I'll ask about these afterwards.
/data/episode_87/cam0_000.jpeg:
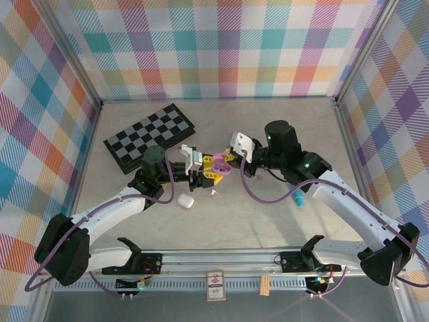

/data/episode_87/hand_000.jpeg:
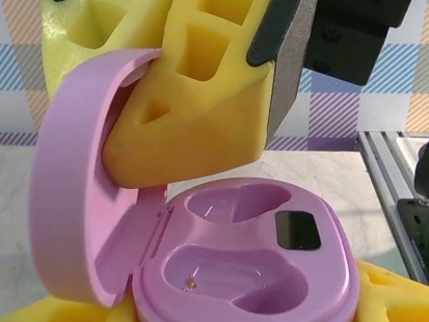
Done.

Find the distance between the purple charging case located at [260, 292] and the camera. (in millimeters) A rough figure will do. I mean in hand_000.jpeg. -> 80 millimeters
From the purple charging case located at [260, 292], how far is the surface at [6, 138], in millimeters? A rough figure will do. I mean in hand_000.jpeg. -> 869 millimeters
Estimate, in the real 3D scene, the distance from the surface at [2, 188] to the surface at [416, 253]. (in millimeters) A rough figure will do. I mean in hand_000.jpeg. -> 576 millimeters
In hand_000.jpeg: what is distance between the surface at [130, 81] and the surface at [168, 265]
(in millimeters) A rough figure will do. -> 36 millimeters
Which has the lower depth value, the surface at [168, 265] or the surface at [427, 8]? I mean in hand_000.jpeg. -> the surface at [168, 265]
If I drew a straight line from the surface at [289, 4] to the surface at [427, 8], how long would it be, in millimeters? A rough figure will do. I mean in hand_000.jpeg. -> 657 millimeters
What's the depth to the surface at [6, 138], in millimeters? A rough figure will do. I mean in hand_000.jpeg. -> 836 millimeters
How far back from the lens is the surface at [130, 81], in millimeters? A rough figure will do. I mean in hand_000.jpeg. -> 78 millimeters
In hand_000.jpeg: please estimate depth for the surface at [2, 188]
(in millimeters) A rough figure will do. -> 631 millimeters
